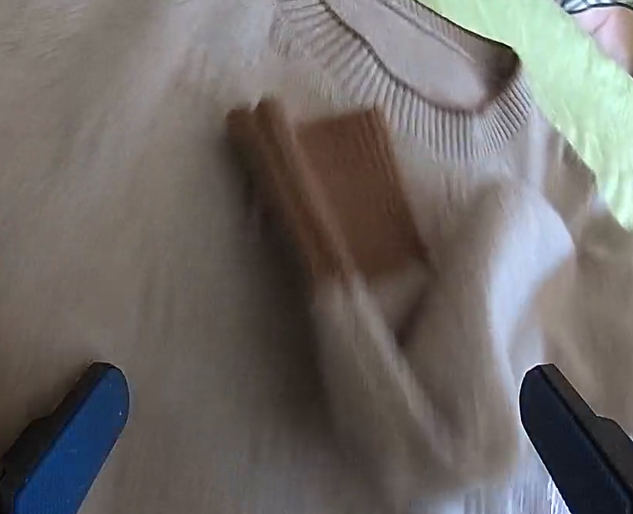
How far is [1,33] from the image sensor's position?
10.0 centimetres

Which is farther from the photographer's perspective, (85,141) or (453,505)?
(453,505)

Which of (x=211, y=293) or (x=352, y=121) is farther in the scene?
(x=352, y=121)

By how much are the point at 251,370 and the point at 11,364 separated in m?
0.067

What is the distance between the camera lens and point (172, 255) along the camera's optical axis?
0.411 ft

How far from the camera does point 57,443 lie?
74 mm

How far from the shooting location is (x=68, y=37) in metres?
0.113

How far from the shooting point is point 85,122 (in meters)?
0.114

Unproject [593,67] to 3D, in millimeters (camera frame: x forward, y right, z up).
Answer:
(379, 272, 183)

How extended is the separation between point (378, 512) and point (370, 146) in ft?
0.422

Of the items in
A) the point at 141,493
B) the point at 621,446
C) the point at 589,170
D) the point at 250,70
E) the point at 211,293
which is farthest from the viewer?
the point at 589,170

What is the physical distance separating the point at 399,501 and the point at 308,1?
197mm

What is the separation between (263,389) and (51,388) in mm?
60

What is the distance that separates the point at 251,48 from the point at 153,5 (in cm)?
3.9

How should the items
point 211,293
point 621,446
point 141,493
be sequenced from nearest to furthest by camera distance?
1. point 621,446
2. point 141,493
3. point 211,293

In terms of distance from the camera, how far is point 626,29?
383mm

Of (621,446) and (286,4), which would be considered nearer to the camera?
(621,446)

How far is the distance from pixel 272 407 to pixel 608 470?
93mm

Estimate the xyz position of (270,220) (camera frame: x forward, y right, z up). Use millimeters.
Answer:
(148, -15, 11)

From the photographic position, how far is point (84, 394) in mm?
88

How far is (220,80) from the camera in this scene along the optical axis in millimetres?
146

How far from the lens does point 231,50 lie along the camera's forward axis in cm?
15.0

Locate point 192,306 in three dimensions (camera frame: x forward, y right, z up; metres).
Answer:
(0.127, -0.034, -0.014)
